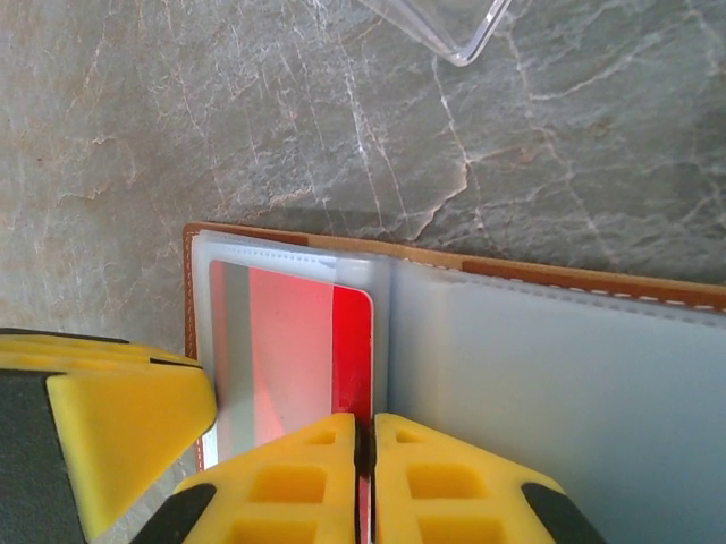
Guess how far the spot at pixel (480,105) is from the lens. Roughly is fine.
8 cm.
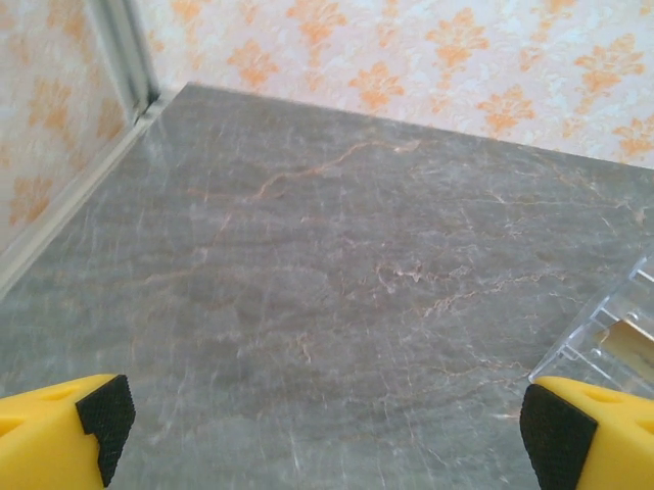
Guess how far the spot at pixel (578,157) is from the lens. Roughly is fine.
45 cm.
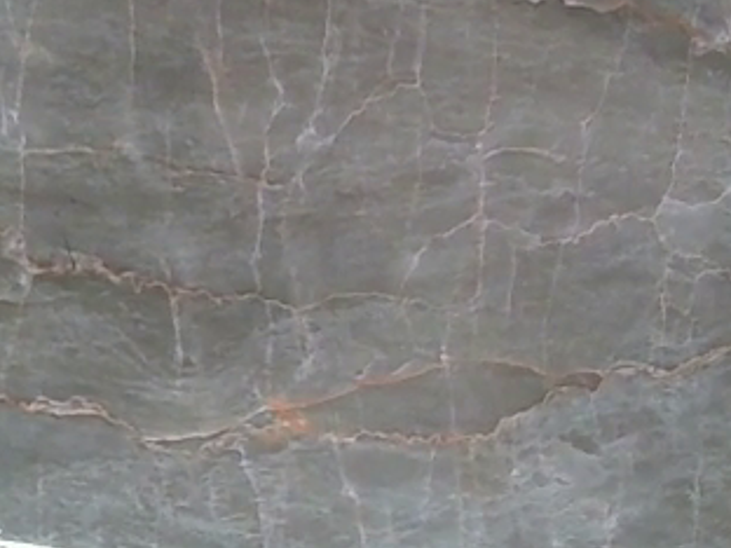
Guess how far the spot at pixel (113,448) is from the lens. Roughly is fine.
18 cm.
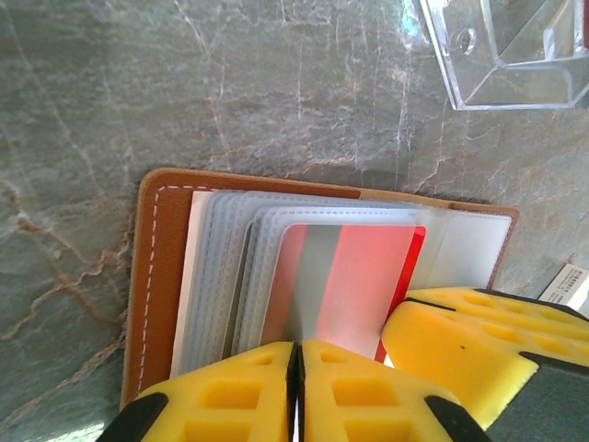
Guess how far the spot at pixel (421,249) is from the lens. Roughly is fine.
12 cm.
